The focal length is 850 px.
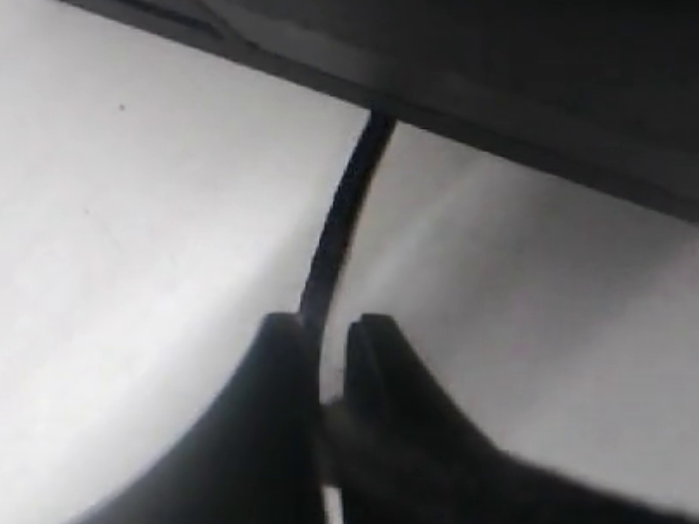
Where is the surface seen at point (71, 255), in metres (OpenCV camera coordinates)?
(-0.073, -0.002, 0.224)

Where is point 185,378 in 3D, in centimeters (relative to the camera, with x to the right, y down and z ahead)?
(-4.2, 3.0, 22.2)

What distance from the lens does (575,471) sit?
218 millimetres

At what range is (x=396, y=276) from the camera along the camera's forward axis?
0.22 meters

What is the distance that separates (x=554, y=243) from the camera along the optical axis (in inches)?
8.69

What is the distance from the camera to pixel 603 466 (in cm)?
21.8

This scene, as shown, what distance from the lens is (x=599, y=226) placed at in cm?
22.1

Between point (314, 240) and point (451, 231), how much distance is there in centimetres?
3.6

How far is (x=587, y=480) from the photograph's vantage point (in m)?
0.22

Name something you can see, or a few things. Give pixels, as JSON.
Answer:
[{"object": "black cord", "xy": [339, 221]}]

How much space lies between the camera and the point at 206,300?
8.77 inches

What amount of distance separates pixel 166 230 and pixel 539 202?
0.322 feet

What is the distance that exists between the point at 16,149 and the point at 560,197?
145 millimetres

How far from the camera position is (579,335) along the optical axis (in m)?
0.22
